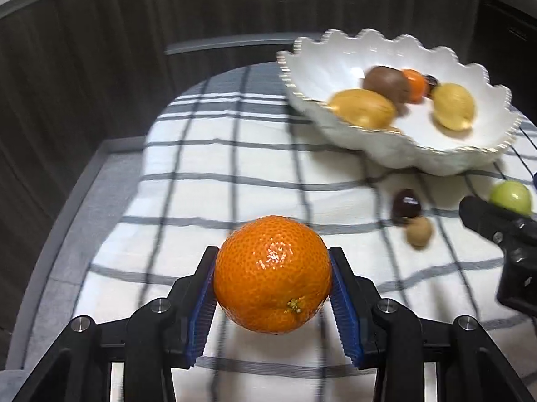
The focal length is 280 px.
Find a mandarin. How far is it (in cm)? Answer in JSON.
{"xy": [272, 272], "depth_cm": 8.4}
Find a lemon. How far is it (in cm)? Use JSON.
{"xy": [454, 104], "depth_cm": 25.2}
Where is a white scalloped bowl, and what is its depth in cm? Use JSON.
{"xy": [330, 65], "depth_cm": 35.2}
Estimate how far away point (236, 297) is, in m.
0.084
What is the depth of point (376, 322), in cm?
6.9
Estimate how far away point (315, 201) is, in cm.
23.0
